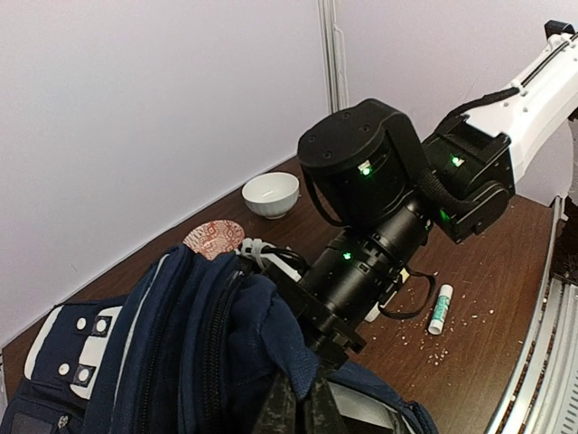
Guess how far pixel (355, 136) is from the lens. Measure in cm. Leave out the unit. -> 16.3
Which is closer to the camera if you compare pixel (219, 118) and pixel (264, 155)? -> pixel (219, 118)
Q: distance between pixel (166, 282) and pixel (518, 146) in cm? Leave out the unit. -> 25.5
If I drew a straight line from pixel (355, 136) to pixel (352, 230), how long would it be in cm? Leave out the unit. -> 6.8
